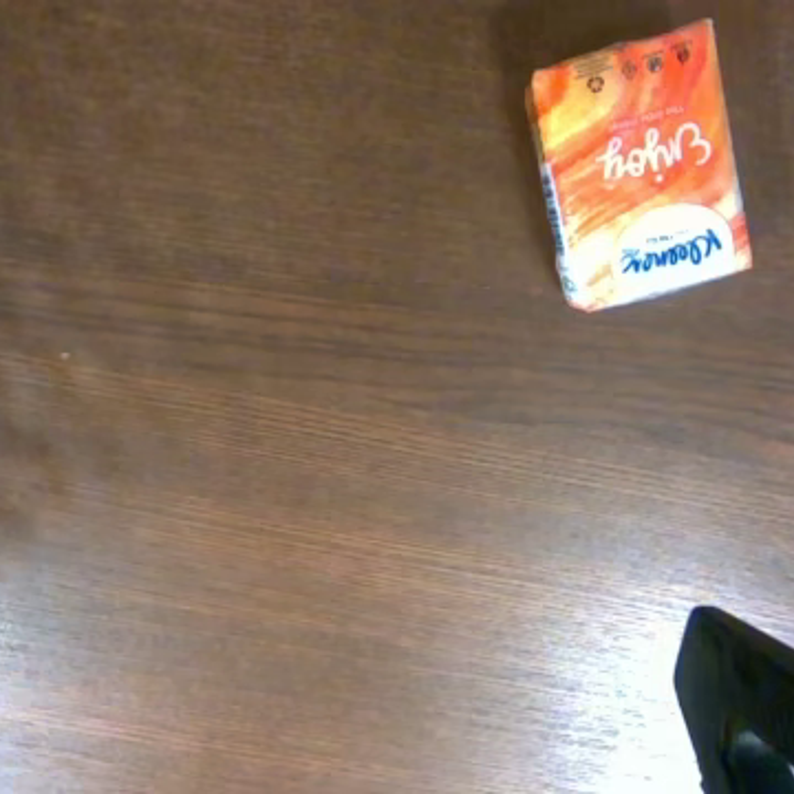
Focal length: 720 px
How broad is the orange packet at <640, 164>? Round it.
Answer:
Approximately 6 cm.
